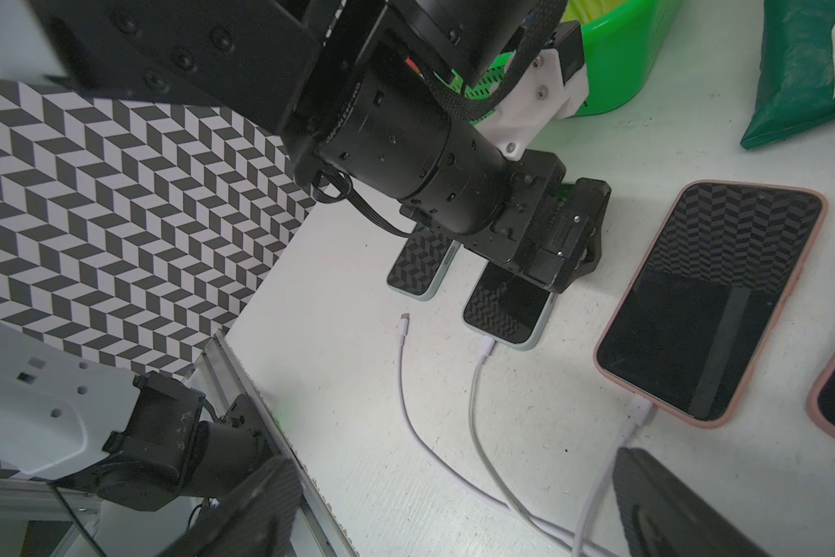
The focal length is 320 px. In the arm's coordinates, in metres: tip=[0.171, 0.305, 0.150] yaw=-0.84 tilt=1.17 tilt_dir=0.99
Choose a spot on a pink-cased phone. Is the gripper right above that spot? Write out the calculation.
Pink-cased phone: at (677, 413)
Where the gripper would land: (553, 499)
Offset right in the image ≈ 0.077 m
Offset up in the image ≈ 0.035 m
Image right, in the arm's axes = (cos(yaw), sin(yaw)) = (cos(-0.84), sin(-0.84)) = (0.667, -0.745)
Image up, in the arm's axes = (-sin(yaw), cos(yaw)) = (0.745, 0.667)
Move = offset right * image right + offset up * image up = 0.077 * (0.667, -0.745) + 0.035 * (0.745, 0.667) = (0.077, -0.034) m
Goal = tip + move = (0.171, 0.305) + (0.077, -0.034) = (0.248, 0.271) m
Distance to move = sqrt(0.077^2 + (-0.034)^2) = 0.084 m
Lined up (within 0.02 m)? 0.084 >= 0.02, so no
